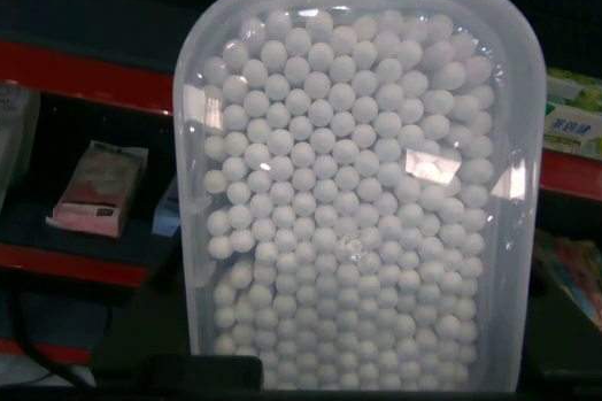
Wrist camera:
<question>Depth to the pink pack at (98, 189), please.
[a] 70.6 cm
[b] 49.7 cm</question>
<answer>[a] 70.6 cm</answer>
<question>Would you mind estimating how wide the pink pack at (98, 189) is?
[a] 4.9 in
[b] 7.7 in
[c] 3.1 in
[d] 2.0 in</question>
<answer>[a] 4.9 in</answer>
